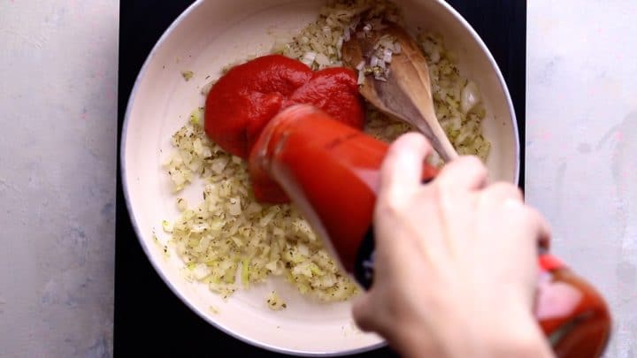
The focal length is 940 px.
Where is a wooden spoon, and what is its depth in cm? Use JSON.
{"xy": [401, 85], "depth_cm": 65.5}
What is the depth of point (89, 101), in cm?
70.7
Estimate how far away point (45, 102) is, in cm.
70.9
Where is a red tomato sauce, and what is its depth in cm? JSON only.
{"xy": [274, 95], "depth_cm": 66.2}
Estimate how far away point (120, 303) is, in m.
0.682
